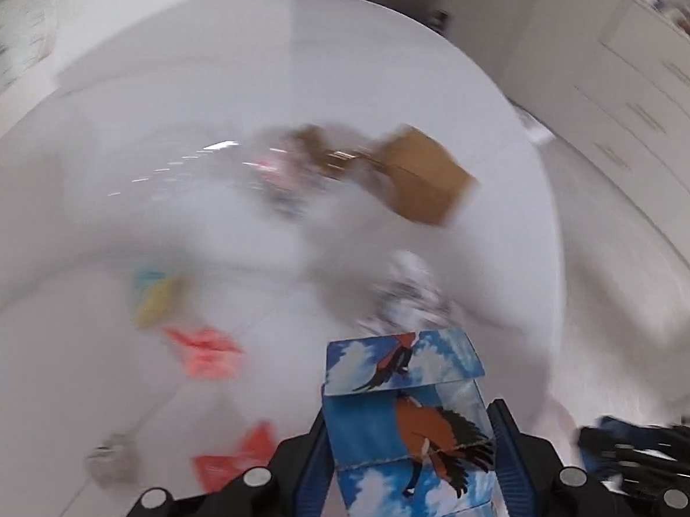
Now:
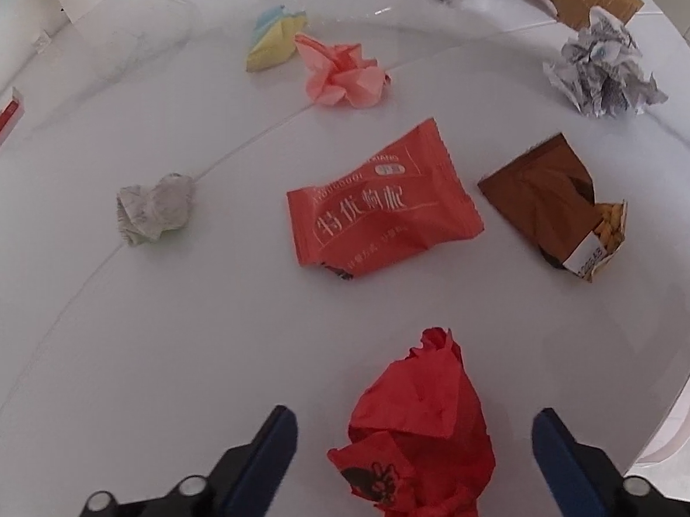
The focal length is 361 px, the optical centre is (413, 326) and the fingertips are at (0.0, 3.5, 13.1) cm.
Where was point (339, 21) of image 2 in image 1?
[204, 264]
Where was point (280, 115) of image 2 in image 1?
[172, 383]
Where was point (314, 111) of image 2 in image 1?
[195, 381]
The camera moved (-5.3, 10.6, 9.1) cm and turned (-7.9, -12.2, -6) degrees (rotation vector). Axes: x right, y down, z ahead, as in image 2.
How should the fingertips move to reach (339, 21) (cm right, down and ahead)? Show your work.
Same point in image 1: (204, 264)
Lens distortion: too large to triangulate
Depth ≈ 18.0 cm
Right of the camera ≈ -5.1 cm
Down from the camera ≈ -21.3 cm
Offset = (right, down, depth) - fingertips = (-5.1, -21.3, 18.0) - (0.0, 3.5, 13.1) = (-5.1, -24.8, 4.9) cm
Between the fingers? no
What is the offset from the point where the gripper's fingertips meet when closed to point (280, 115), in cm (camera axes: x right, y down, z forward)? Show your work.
Same point in image 1: (172, 383)
Lens distortion: too large to triangulate
Depth ≈ 16.0 cm
Right of the camera ≈ -7.1 cm
Down from the camera ≈ -11.3 cm
Offset = (right, down, depth) - fingertips = (-7.1, -11.3, 16.0) - (0.0, 3.5, 13.1) = (-7.1, -14.8, 2.9) cm
Between the fingers? no
